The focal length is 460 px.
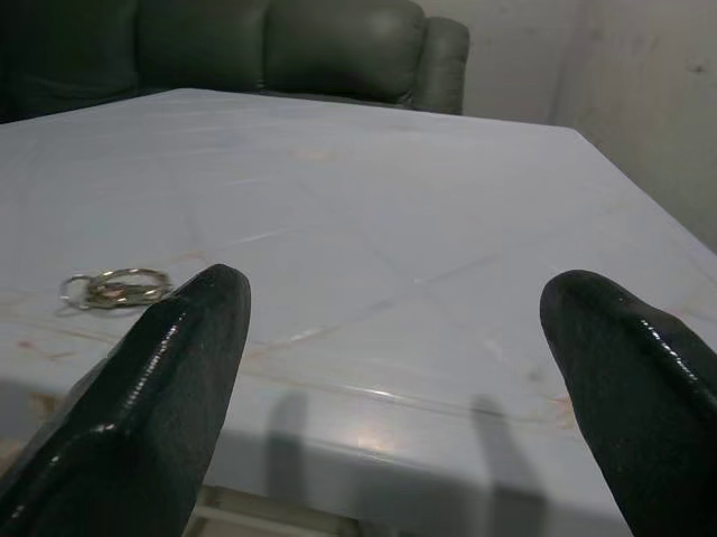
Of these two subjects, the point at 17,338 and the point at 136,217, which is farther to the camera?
the point at 136,217

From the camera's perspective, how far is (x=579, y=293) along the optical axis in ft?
0.294

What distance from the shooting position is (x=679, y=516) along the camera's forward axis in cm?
6.3

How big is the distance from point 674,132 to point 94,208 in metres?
0.986

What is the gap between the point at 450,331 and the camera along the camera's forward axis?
9.80 inches

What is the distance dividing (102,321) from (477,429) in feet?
0.628

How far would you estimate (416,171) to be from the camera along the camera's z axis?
0.524 metres

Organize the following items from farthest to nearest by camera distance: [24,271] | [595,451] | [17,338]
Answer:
1. [24,271]
2. [17,338]
3. [595,451]

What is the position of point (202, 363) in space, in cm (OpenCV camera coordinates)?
(-2.5, 1.6, 7.3)

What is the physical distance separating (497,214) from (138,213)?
31.1 cm

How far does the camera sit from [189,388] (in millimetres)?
68

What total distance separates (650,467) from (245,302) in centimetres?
8.1

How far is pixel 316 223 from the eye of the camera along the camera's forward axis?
369 millimetres

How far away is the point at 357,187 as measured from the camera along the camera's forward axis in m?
0.458

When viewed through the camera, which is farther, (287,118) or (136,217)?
(287,118)

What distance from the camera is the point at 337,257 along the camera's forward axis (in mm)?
318

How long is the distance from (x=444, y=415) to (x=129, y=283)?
193mm

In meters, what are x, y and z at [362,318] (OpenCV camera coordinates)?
(0.004, 0.030, 0.255)

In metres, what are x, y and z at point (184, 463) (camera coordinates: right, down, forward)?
(-0.025, 0.030, 0.067)

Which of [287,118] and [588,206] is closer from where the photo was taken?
[588,206]

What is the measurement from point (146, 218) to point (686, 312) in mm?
385

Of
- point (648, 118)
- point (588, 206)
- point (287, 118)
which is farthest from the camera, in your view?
point (648, 118)

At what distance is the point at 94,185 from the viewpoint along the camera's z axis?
15.97 inches
